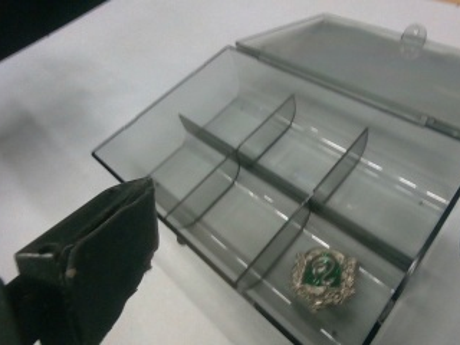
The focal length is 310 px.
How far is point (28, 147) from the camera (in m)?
0.273
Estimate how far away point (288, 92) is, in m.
0.225
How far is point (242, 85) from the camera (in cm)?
26.7
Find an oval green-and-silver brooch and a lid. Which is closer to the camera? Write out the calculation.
Oval green-and-silver brooch: pixel (325, 269), depth: about 16.3 cm
Lid: pixel (447, 88), depth: about 23.1 cm
Comparison: 16.3 < 23.1
Closer to the camera: oval green-and-silver brooch
